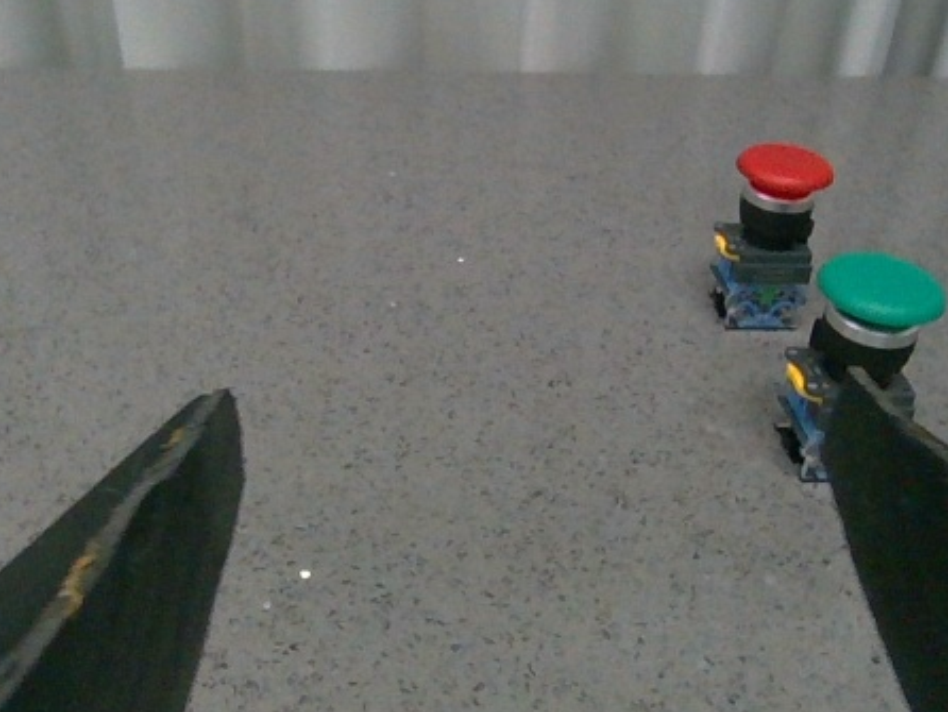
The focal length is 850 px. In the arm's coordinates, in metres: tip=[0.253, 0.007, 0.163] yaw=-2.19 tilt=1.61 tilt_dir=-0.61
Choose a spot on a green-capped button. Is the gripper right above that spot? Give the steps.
Green-capped button: pixel (883, 292)
Going straight down, the gripper lands: below the picture
Offset right in the picture: about 0.131 m
Offset up in the picture: about 0.146 m
Picture right, in the arm's axes = (cos(yaw), sin(yaw)) = (cos(-2.19), sin(-2.19)) = (-0.580, -0.814)
Picture up, in the arm's axes = (-sin(yaw), cos(yaw)) = (0.814, -0.580)
Move = offset right * picture right + offset up * picture up = 0.131 * (-0.580, -0.814) + 0.146 * (0.814, -0.580) = (0.043, -0.191) m
Goal = tip + move = (0.253, 0.007) + (0.043, -0.191) = (0.296, -0.184) m
Length of the move = sqrt(0.043^2 + (-0.191)^2) = 0.196 m
Lined up (within 0.02 m)? 0.196 >= 0.02, so no
